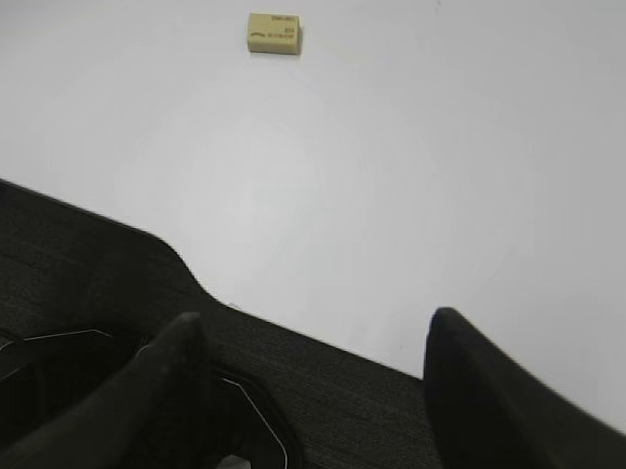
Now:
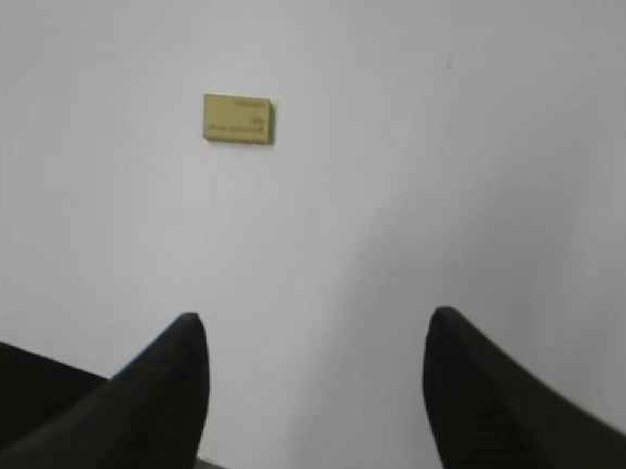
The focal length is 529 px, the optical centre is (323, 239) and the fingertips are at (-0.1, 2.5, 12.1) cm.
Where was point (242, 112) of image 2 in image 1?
[278, 24]
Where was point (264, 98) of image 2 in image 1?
[294, 16]
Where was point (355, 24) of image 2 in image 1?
out of view
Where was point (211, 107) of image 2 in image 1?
[255, 21]
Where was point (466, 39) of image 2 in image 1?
out of view
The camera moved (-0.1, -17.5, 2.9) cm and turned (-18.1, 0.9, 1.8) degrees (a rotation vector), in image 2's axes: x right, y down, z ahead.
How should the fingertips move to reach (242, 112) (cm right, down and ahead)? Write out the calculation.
In image 1: (278, 24)
Lens distortion: small
With the camera's turn undone = (278, 24) rotated by (18.1, -0.9, -1.8) degrees = (248, -207)
Parallax in y = -207 - 112 = -319 px
Pixels from centre = -207 - 239 = -446 px
Depth = (focal length * move down - pixels from centre * move ahead) / parallax = (529 * (-17.5) - (-446) * 2.9) / (-319) = (-9257.5 - (-1293.4)) / (-319) = -7964.1 / (-319) = 25.0 cm
Right of the camera = (x - centre x) * depth / focal length = (242 - 323) * 25.0 / 529 = -3.8 cm
Down from the camera = (y - centre y) * depth / focal length = (112 - 239) * 25.0 / 529 = -6.0 cm
Offset = (right, down, depth) - fingertips = (-3.8, -6.0, 25.0) - (-0.1, 2.5, 12.1) = (-3.7, -8.5, 12.9) cm
Would closing now pinch that exact spot? no
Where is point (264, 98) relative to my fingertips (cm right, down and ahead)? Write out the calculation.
In image 1: (294, 16)
Lens distortion: small
With the camera's turn undone = (294, 16) rotated by (18.1, -0.9, -1.8) degrees = (267, -219)
Parallax in y = -219 - 98 = -317 px
Pixels from centre = -219 - 239 = -458 px
Depth = (focal length * move down - pixels from centre * move ahead) / parallax = (529 * (-17.5) - (-458) * 2.9) / (-317) = (-9257.5 - (-1328.2)) / (-317) = -7929.3 / (-317) = 25.0 cm
Right of the camera = (x - centre x) * depth / focal length = (264 - 323) * 25.0 / 529 = -2.8 cm
Down from the camera = (y - centre y) * depth / focal length = (98 - 239) * 25.0 / 529 = -6.7 cm
Offset = (right, down, depth) - fingertips = (-2.8, -6.7, 25.0) - (-0.1, 2.5, 12.1) = (-2.7, -9.2, 12.9) cm
Would closing now pinch that exact spot? no
